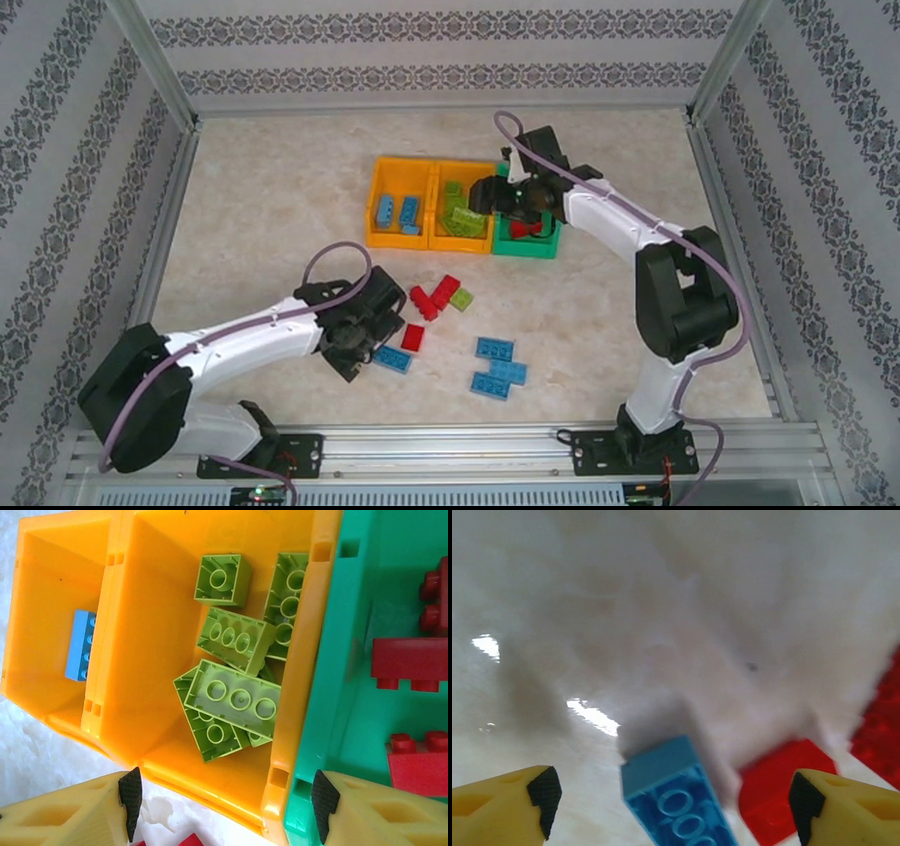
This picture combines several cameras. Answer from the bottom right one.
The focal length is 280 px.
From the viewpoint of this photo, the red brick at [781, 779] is 0.12 m away.
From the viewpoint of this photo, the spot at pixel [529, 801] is 0.08 m away.
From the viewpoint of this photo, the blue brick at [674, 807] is 0.11 m away.
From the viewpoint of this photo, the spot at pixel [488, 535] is 0.08 m away.
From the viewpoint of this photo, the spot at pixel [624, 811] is 0.13 m away.
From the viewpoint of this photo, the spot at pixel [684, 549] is 0.09 m away.
